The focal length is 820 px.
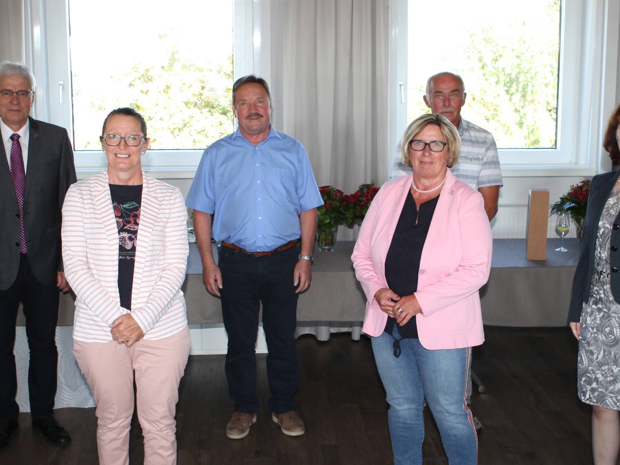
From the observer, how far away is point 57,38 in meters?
5.58

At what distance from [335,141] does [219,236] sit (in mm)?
1944

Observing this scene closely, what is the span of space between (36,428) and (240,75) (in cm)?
271

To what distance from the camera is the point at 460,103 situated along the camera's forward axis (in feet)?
12.7

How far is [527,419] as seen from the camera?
4088 millimetres

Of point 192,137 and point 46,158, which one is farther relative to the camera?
point 192,137

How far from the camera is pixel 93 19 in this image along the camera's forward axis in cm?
563

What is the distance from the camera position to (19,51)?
17.7 ft

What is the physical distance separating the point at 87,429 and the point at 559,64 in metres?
4.01

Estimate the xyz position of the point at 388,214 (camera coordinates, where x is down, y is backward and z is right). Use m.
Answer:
(-0.07, -2.91, 0.28)

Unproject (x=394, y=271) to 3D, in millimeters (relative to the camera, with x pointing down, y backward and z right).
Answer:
(136, -2859, 300)

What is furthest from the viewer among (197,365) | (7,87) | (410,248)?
(197,365)

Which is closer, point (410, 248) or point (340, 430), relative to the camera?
point (410, 248)

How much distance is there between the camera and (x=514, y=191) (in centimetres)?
577

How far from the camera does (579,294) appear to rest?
2933mm

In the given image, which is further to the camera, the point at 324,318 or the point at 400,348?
the point at 324,318

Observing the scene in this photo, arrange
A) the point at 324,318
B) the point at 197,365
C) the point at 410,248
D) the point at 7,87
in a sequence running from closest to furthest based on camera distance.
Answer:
the point at 410,248 → the point at 7,87 → the point at 324,318 → the point at 197,365

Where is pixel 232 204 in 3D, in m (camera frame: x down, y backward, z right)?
(-0.12, -3.71, -0.34)

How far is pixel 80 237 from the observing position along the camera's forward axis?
282cm

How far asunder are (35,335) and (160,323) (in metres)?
1.29

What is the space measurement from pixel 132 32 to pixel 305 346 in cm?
243

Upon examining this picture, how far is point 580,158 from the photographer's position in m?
5.82

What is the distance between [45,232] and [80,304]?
97 centimetres
